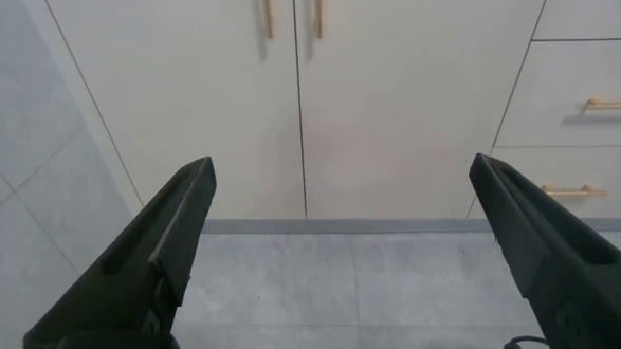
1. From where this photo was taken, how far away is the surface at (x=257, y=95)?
68.0 cm.
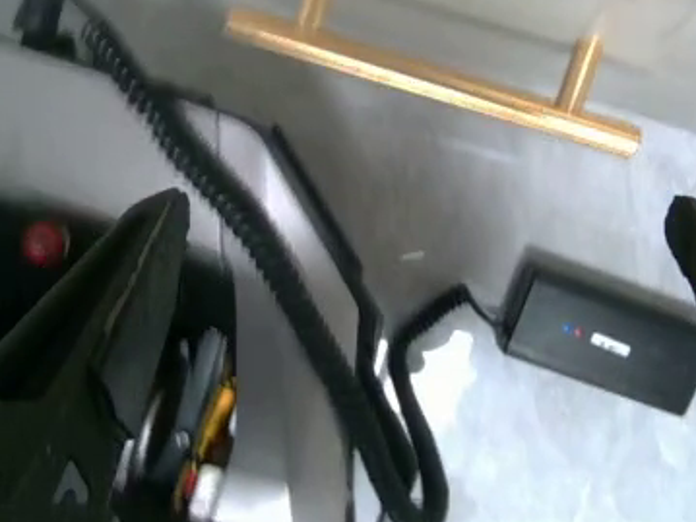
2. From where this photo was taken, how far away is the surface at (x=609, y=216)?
64.6 cm.
